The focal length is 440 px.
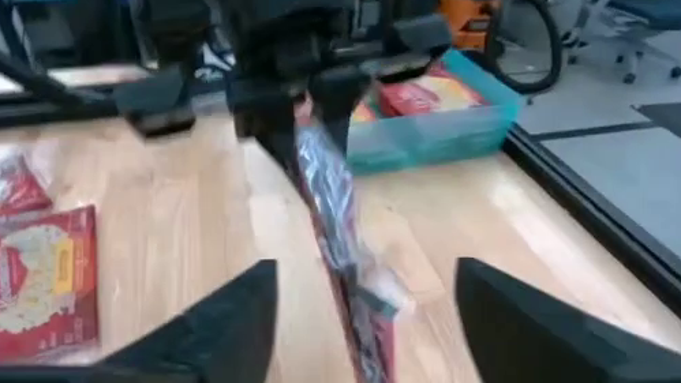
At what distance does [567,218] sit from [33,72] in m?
0.609

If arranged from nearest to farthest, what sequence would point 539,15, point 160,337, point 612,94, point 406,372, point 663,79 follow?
1. point 160,337
2. point 406,372
3. point 612,94
4. point 663,79
5. point 539,15

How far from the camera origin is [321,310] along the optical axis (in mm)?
330

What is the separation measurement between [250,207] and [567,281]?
0.284 metres

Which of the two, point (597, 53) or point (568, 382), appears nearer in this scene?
point (568, 382)

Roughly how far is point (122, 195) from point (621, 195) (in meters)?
1.996

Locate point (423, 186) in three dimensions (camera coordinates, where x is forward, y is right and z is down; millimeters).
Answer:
(462, 86, -5)

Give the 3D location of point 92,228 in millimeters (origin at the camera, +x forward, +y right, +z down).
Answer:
(378, -220, 33)

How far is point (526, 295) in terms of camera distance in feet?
0.272

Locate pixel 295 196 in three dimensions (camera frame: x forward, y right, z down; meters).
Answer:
(0.439, -0.046, 0.006)

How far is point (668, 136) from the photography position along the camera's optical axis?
227.8 centimetres

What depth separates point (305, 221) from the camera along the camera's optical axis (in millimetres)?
412

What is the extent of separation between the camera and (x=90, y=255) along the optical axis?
0.352m

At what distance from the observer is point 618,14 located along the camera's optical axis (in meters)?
2.844

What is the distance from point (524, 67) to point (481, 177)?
280.1 centimetres

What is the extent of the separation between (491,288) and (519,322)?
10 millimetres

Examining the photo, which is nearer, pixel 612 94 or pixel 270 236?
pixel 270 236

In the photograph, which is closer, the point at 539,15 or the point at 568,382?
the point at 568,382

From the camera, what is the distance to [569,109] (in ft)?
8.225

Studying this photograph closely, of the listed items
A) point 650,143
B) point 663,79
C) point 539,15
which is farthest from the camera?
point 539,15

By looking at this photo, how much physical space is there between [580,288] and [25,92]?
0.673 m

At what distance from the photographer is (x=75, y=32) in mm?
2302

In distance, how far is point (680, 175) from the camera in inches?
79.13
